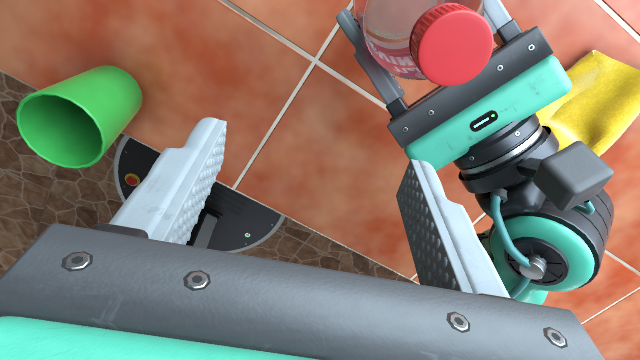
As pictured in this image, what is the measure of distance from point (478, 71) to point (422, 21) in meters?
0.035

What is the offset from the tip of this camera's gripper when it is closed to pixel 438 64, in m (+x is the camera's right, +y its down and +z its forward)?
(0.056, -0.044, 0.012)

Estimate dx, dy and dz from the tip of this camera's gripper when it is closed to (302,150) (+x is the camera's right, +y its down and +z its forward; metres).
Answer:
(-0.020, -0.027, 0.305)

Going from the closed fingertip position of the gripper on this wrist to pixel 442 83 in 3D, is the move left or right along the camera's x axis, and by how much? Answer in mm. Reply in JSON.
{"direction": "right", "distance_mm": 59}

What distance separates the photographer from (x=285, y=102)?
1.433ft

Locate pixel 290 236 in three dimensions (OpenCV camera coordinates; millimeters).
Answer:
(-132, 252, 1725)

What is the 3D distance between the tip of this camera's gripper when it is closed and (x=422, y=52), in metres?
0.069

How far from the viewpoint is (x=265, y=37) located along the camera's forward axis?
399mm

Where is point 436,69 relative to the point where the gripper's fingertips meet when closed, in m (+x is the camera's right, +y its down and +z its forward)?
(0.055, -0.042, 0.013)

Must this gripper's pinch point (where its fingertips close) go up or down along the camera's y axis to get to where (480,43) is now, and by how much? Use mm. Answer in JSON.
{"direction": "up", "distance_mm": 52}

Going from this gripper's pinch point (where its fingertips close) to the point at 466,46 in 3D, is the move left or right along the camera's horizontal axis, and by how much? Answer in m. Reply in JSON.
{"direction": "right", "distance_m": 0.067}

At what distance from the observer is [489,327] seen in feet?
0.249

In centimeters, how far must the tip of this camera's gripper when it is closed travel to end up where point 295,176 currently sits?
32.7

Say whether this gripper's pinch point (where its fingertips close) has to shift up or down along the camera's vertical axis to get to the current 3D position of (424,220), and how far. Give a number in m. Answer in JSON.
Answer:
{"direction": "down", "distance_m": 0.022}

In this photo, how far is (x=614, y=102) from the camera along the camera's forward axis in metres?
0.415

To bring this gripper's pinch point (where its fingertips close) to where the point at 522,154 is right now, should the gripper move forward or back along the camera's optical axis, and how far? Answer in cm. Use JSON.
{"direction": "forward", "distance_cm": 8.9}

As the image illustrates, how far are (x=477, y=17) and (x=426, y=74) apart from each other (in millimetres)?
31

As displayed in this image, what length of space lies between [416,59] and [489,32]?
1.27 inches

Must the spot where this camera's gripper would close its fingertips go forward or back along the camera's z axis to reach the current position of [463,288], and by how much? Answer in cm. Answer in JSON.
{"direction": "back", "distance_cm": 6.1}

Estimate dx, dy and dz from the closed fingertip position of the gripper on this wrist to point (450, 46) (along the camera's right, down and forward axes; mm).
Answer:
(60, -51, 8)
